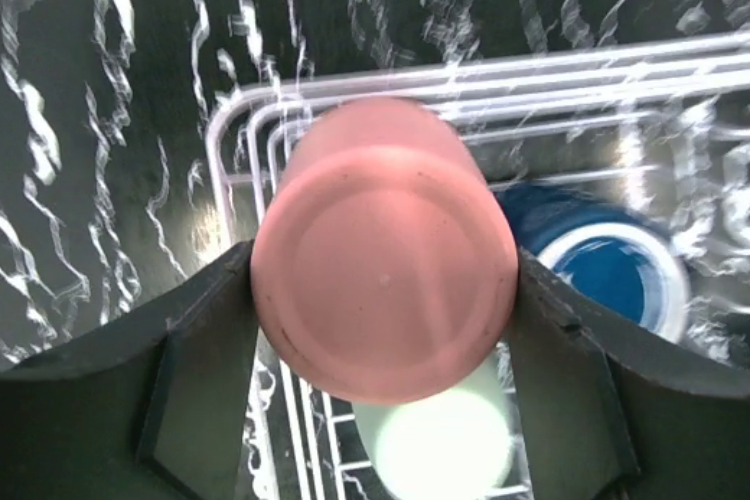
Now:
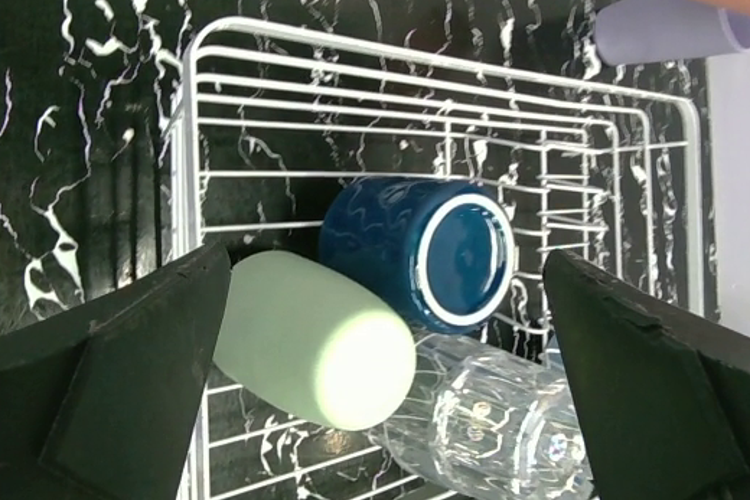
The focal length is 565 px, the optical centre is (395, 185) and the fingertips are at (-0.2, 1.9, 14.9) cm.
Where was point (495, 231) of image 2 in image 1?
[641, 264]
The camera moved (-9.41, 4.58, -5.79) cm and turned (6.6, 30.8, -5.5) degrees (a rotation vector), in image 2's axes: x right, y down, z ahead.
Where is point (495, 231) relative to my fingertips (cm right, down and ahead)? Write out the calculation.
Match in image 1: (641, 264)
Lens distortion: small
Without the rotation = (641, 264) rotated by (-6.6, -30.8, 5.5) degrees = (314, 333)
Shift in x = 314 - 495 = -181 px
Pixels from centre = 314 - 395 = -81 px
Depth = (focal length * move right - pixels from centre * move ahead) / shift = (565 * (-9.41) - (-81) * (-5.79)) / (-181) = (-5316.65 - 468.99) / (-181) = -5785.64 / (-181) = 32.0 cm
Right of the camera = (x - centre x) * depth / focal length = (495 - 395) * 32.0 / 565 = 5.7 cm
Down from the camera = (y - centre y) * depth / focal length = (231 - 185) * 32.0 / 565 = 2.6 cm
From the fingertips = (right, down, depth) - fingertips = (5.7, 2.6, 32.0) - (-0.2, 1.9, 14.9) = (5.9, 0.7, 17.1) cm
Between the fingers? no
